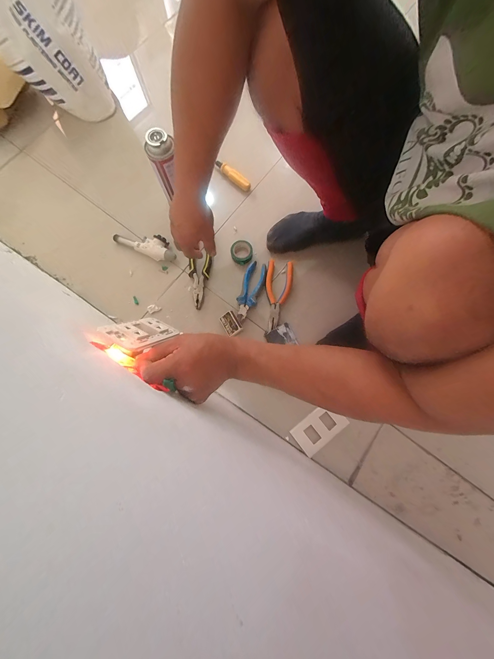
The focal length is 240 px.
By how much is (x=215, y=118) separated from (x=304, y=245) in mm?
355

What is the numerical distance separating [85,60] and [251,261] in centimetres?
66.9

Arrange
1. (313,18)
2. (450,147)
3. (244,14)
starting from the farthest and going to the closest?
1. (313,18)
2. (244,14)
3. (450,147)

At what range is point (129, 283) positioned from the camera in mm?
615

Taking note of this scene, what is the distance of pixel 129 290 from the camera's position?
0.61 metres

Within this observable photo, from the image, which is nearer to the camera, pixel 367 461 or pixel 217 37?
pixel 217 37

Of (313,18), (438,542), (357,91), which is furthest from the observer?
(438,542)

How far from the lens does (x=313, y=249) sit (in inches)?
24.34

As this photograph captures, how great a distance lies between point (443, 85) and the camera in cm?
20.1

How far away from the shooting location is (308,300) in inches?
24.15

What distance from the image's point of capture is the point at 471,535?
49.8cm

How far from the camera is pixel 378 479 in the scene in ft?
1.66

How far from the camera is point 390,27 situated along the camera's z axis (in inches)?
11.08

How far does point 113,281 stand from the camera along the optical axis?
621mm

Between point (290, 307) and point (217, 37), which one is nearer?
point (217, 37)

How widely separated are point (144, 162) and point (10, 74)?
35.8 centimetres

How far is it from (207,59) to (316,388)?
1.297 feet

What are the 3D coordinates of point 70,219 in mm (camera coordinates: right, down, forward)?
(-491, -306, 671)

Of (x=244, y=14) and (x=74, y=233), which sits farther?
(x=74, y=233)

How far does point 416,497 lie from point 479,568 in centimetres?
18.0

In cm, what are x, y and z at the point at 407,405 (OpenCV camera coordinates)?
(16.9, 8.0, 25.3)

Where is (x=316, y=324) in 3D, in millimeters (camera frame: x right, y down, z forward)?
(173, -11, 603)

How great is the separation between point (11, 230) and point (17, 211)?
2.82 inches
